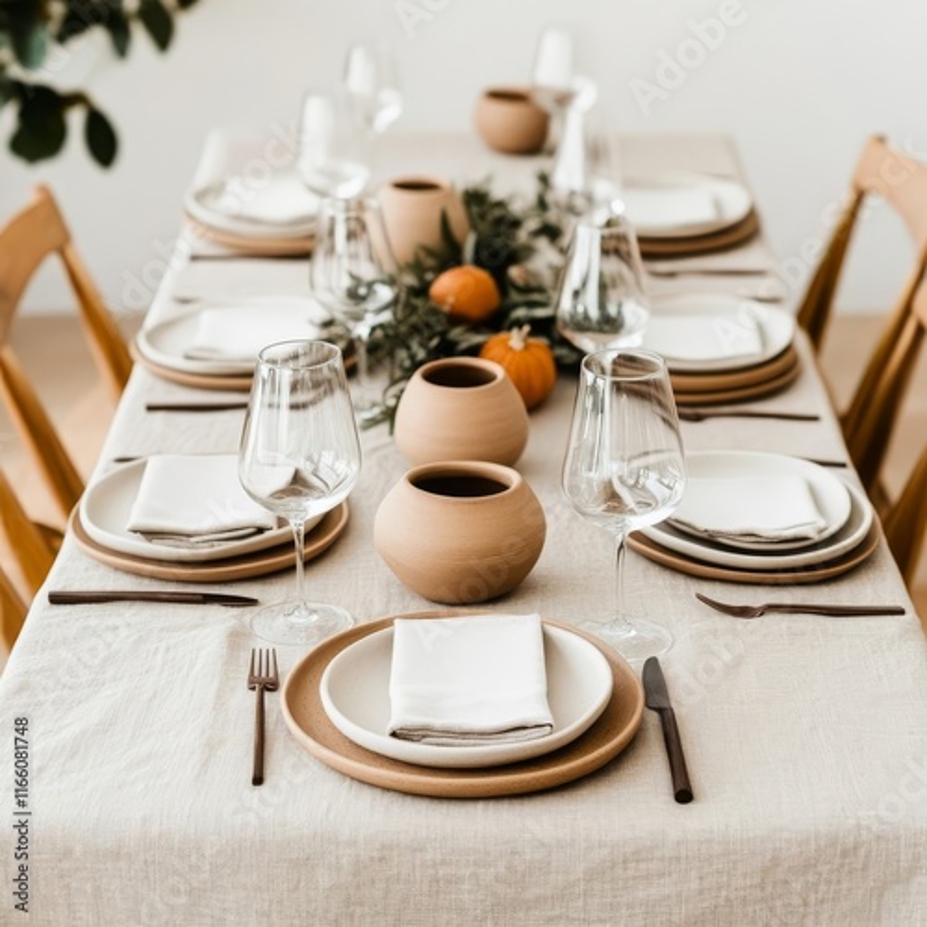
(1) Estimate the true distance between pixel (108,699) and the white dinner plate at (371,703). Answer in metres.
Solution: roughly 0.23 metres
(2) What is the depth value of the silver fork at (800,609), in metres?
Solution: roughly 2.18 metres
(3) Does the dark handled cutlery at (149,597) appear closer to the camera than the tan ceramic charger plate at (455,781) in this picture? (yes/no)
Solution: no
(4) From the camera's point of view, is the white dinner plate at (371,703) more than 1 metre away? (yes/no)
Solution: yes
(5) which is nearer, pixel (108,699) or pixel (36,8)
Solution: pixel (36,8)
